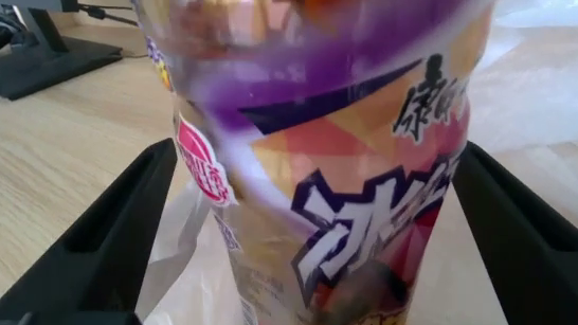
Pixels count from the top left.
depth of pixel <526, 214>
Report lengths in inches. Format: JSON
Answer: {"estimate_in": 3.4}
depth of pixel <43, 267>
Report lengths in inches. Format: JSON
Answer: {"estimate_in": 2.7}
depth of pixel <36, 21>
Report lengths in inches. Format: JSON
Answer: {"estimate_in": 21.2}
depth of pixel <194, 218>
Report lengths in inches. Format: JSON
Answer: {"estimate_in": 9.0}
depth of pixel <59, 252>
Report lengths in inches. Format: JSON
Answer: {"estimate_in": 2.9}
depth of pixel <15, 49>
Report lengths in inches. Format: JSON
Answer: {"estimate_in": 25.7}
